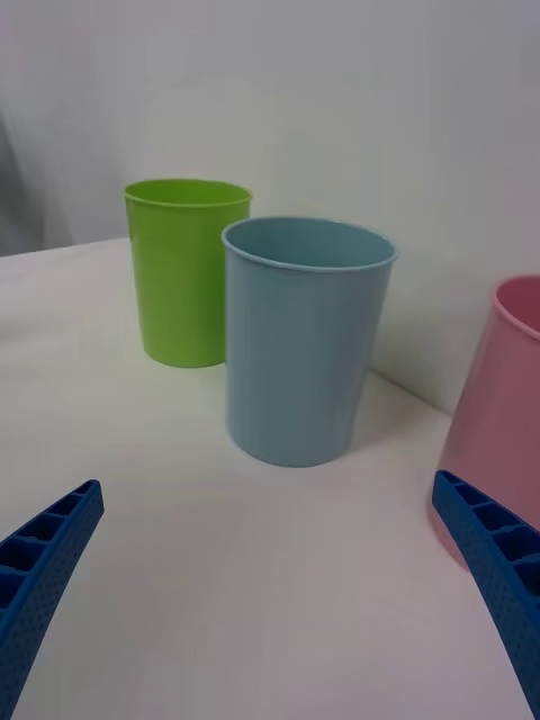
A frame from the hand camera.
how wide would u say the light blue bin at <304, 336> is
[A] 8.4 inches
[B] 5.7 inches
B

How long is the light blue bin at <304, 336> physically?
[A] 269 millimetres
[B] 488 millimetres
A

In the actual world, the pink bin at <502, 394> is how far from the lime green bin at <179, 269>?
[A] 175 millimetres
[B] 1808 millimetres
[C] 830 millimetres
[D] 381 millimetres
D

